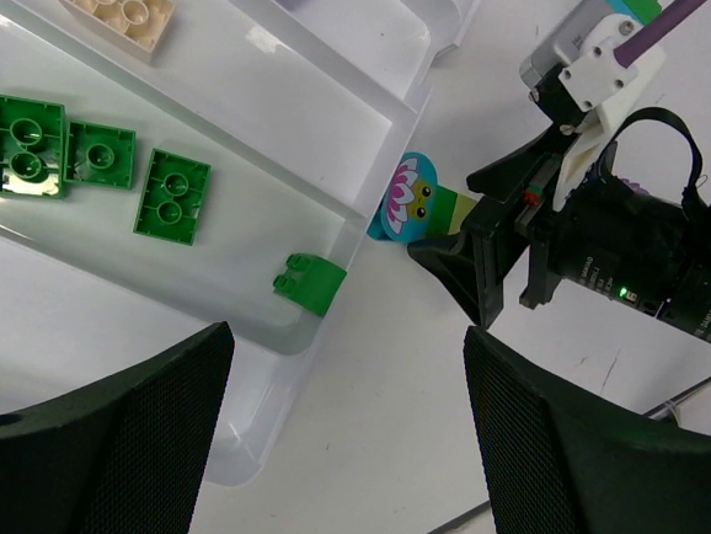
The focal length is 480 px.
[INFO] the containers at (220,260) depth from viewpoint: 12 inches.
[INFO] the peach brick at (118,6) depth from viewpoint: 10 inches.
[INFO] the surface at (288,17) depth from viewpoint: 11 inches.
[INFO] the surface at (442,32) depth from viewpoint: 14 inches.
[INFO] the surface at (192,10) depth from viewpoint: 11 inches.
